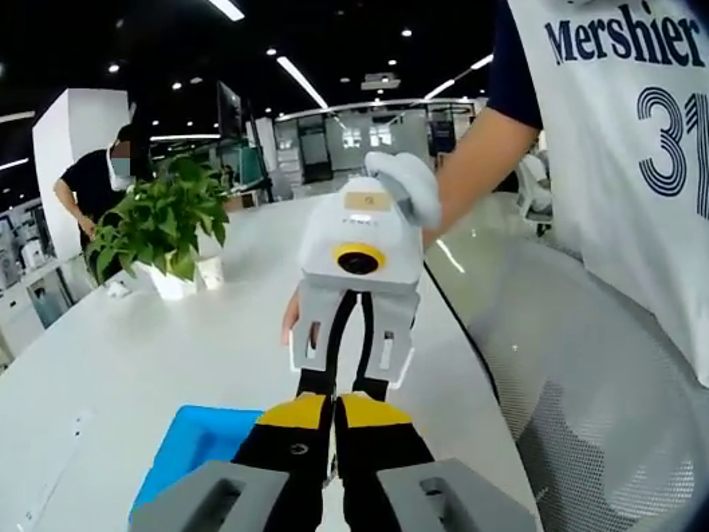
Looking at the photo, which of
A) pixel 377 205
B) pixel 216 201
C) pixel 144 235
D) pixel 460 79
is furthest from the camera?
pixel 460 79

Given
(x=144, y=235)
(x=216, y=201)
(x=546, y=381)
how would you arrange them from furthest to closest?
(x=216, y=201) > (x=144, y=235) > (x=546, y=381)

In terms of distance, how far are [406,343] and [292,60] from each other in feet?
14.95

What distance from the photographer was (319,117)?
5081 millimetres

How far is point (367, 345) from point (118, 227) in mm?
616

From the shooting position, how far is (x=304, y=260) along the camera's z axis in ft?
0.54

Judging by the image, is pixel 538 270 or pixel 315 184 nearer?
pixel 538 270

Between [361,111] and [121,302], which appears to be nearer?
[121,302]

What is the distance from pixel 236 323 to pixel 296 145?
5.47 meters

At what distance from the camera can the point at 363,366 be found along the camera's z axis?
17.1 centimetres

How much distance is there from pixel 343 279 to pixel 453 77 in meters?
5.90

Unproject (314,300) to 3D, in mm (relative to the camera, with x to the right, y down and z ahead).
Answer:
(-27, 23, 188)

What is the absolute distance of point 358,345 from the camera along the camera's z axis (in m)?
0.41

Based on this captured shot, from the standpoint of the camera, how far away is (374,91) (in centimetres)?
494.7

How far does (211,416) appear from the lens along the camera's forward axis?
0.24 metres

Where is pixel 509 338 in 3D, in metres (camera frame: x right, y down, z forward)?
(0.206, 0.093, 0.325)

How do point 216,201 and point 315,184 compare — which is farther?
point 315,184

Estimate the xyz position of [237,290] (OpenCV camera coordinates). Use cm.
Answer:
(-27.3, 5.6, 62.6)

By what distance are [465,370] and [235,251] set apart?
0.83 metres

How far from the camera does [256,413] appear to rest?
241 millimetres

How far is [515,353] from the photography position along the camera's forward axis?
306 mm

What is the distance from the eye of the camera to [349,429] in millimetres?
82

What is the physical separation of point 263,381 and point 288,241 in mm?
630
